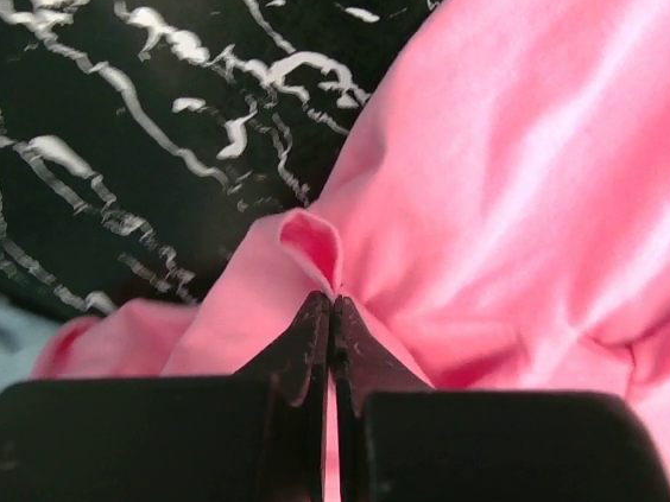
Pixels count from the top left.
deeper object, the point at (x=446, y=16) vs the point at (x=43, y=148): point at (x=43, y=148)
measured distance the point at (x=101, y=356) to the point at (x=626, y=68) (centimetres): 20.8
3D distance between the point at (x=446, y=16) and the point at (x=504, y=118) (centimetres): 3.3
